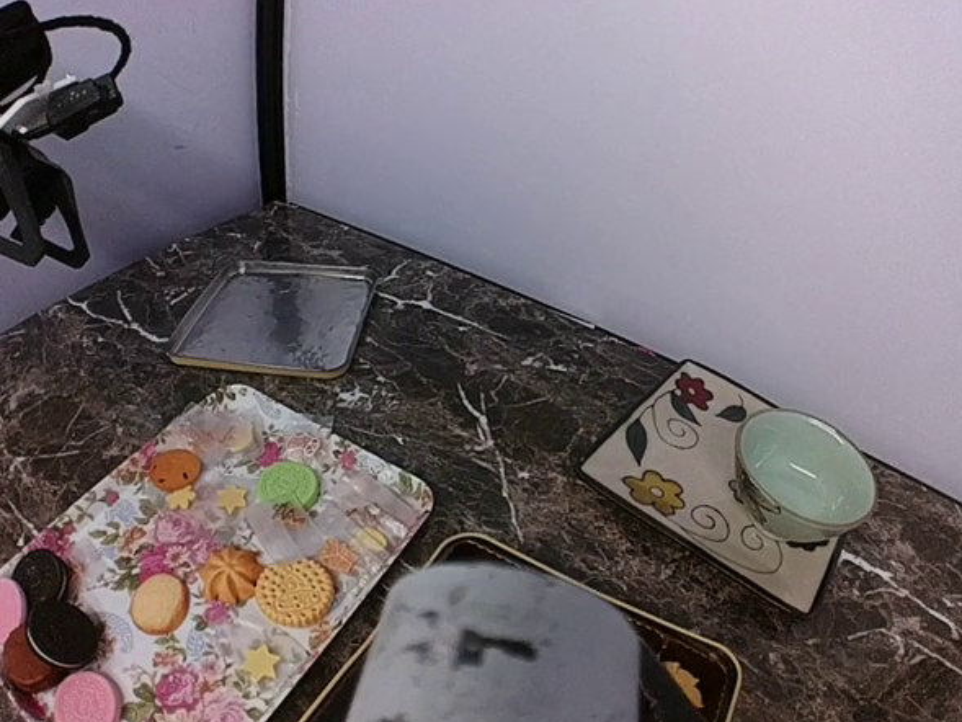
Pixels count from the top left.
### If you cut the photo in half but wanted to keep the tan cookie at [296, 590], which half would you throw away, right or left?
right

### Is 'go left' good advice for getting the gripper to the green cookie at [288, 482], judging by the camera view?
yes

